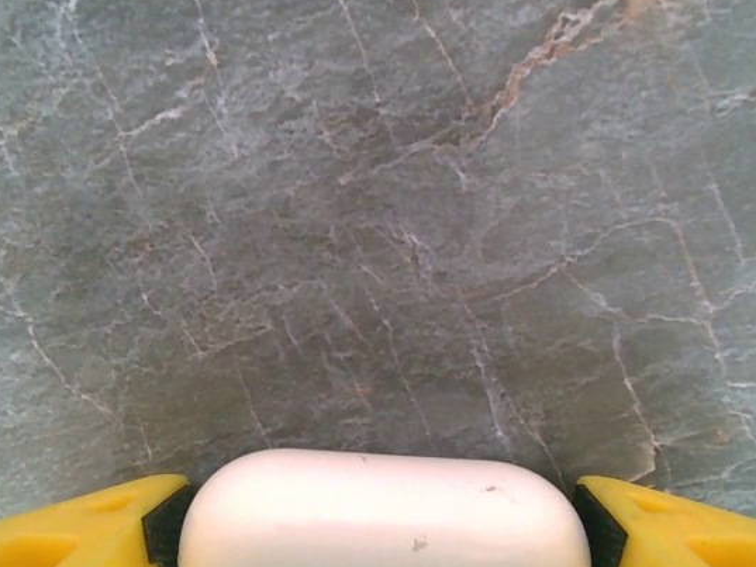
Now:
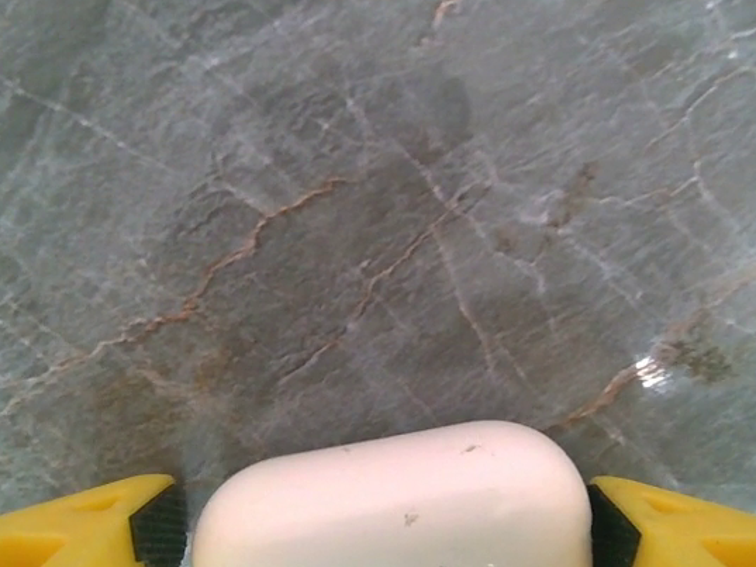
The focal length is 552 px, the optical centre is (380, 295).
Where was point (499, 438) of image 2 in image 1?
moved
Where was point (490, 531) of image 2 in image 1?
moved
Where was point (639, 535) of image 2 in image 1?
on the gripper
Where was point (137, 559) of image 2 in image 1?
on the gripper
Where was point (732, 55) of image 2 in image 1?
out of view
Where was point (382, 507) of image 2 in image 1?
moved
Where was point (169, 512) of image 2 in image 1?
on the gripper
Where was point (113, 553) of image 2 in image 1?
on the gripper
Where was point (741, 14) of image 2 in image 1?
out of view
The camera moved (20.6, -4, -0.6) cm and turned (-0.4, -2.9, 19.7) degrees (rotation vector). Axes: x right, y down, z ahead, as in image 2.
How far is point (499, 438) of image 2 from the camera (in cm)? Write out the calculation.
Match in image 1: it moved, so can't triangulate
Depth ≈ 8.4 cm
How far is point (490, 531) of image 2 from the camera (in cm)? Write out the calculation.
Match in image 1: it moved, so can't triangulate
Depth ≈ 7.8 cm
